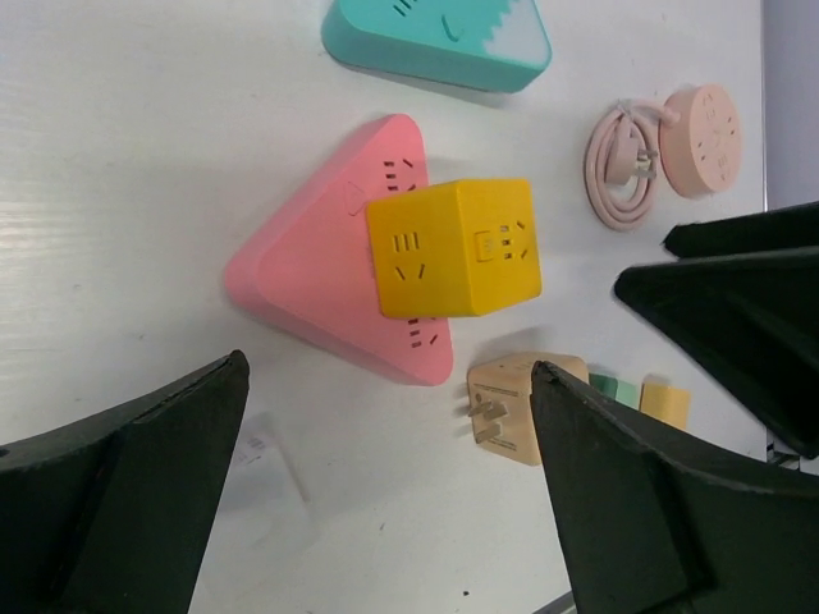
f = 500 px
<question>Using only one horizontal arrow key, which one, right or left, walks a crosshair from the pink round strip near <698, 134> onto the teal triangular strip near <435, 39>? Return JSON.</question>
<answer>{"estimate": "left"}</answer>
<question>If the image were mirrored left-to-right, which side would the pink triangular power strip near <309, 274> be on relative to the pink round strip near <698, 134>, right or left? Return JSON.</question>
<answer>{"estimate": "right"}</answer>
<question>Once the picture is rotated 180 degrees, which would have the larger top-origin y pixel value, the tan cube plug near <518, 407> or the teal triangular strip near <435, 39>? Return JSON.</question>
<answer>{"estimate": "the teal triangular strip"}</answer>
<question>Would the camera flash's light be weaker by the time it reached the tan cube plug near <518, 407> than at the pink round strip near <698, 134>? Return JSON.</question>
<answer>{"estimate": "no"}</answer>
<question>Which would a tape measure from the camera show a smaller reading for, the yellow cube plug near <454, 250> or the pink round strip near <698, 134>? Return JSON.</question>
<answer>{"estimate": "the yellow cube plug"}</answer>
